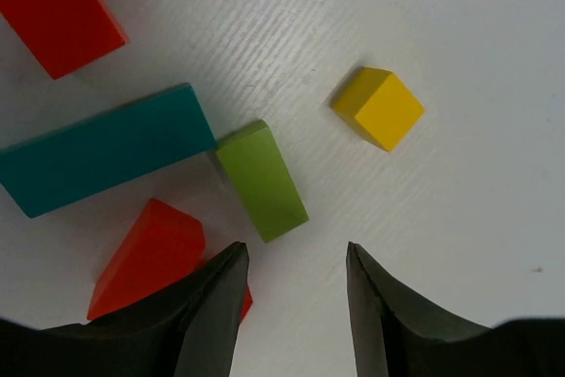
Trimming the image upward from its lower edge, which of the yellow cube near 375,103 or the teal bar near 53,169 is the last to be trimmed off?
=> the yellow cube
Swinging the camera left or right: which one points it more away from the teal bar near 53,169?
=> right
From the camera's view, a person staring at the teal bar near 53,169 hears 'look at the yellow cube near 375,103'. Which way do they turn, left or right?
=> right
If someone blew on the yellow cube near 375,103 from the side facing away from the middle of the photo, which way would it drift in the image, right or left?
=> left
